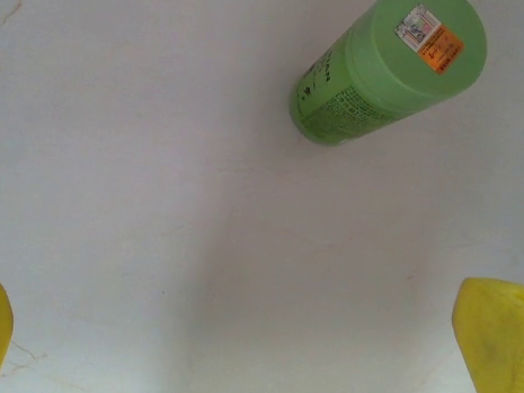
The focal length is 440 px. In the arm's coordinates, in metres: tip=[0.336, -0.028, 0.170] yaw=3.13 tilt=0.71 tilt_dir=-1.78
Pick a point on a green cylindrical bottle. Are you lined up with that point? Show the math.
Green cylindrical bottle: pixel (387, 62)
Where the gripper would land, going straight down: (184, 269)
Offset right in the image ≈ 0.068 m
Offset up in the image ≈ 0.078 m
Image right, in the arm's axes = (cos(yaw), sin(yaw)) = (cos(3.13), sin(3.13)) = (-1.000, 0.012)
Image up, in the arm's axes = (-sin(yaw), cos(yaw)) = (-0.012, -1.000)
Move = offset right × image right + offset up × image up = 0.068 × (-1.000, 0.012) + 0.078 × (-0.012, -1.000) = (-0.069, -0.077) m
Goal = tip + move = (0.336, -0.028) + (-0.069, -0.077) = (0.267, -0.105) m
Length of the move = √((-0.069)² + (-0.077)²) = 0.103 m
Lined up (within 0.02 m)? 0.103 ≥ 0.02, so no
